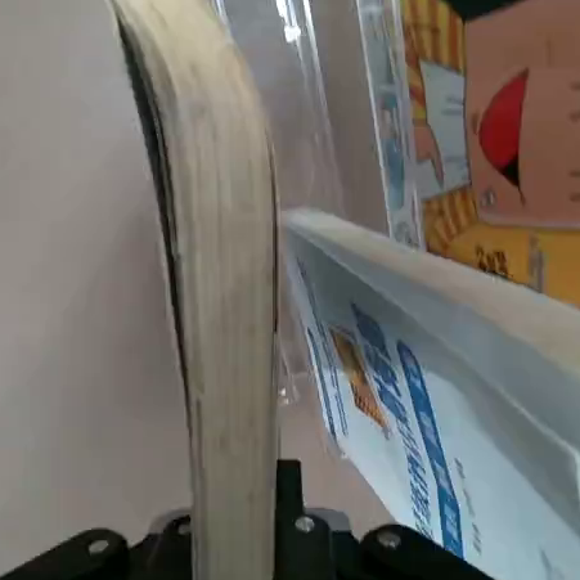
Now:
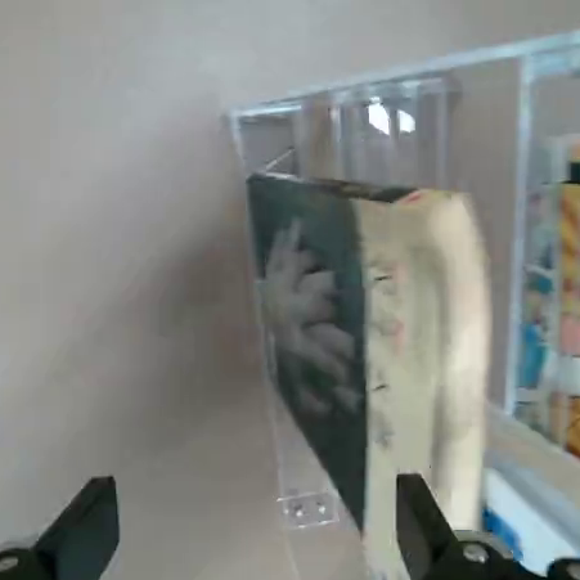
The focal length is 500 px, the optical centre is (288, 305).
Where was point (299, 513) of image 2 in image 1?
hidden
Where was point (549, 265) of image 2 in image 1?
[392, 78]
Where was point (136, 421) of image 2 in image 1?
[97, 328]
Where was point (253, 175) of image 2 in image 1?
hidden
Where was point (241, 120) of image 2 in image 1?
hidden
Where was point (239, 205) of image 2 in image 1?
hidden
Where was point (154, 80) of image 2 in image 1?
out of view
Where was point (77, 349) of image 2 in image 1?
[27, 264]
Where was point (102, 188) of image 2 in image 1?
[17, 100]
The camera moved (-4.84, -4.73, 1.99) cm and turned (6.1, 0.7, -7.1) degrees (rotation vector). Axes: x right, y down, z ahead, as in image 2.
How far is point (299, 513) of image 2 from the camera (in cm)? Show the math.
Same point in image 1: hidden, so can't triangulate
Depth by eye ≈ 42.8 cm
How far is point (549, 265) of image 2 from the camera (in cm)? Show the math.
Same point in image 1: (392, 78)
Lens distortion: small
Without the rotation = (392, 78) rotated by (-6.1, -0.7, 7.1) degrees = (405, 153)
Shift in x = 405 − 549 = -144 px
Pixels from centre = 405 − 288 = 117 px
Depth = (focal length × move right − pixels from centre × move ahead) / shift = (500 × (-4.84) − 117 × 1.99) / (-144) = (-2420 − 232.83) / (-144) = -2652.83 / (-144) = 18.4 cm
